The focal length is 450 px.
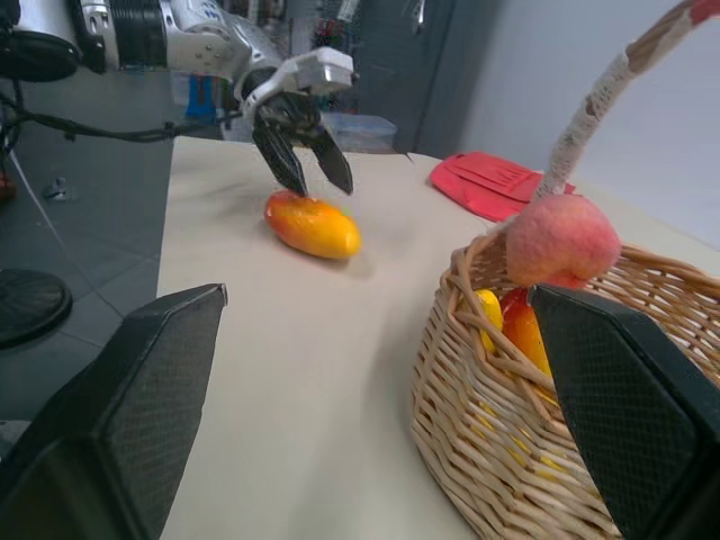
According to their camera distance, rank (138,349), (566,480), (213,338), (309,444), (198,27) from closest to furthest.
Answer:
(138,349)
(213,338)
(566,480)
(309,444)
(198,27)

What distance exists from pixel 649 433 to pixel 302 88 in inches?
14.37

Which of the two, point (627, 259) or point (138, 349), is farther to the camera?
point (627, 259)

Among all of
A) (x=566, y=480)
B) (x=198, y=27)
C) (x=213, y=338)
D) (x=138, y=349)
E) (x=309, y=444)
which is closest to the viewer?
(x=138, y=349)

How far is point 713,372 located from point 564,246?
139 mm

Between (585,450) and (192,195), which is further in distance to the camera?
(192,195)

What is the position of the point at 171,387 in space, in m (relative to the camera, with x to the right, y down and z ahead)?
(-0.029, 0.019, 0.070)

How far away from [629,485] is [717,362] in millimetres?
275

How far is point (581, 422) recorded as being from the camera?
3.13 inches

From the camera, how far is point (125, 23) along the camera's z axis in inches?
13.50

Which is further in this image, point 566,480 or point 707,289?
point 707,289

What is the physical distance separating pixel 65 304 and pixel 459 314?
4.047 ft

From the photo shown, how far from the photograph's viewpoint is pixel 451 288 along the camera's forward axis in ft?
0.74

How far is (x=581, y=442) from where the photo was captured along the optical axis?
80 millimetres

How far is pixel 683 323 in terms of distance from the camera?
28.5cm

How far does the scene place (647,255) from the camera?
0.959 feet

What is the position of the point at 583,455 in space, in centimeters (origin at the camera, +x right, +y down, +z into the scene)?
(4.1, 3.4, 7.9)

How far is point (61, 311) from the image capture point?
111.9cm

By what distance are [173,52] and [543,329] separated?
386 mm

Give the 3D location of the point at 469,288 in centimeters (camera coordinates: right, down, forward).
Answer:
(5.6, 1.0, 21.4)

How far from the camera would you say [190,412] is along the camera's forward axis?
0.257ft

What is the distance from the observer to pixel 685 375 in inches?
2.42

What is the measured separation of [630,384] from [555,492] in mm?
134
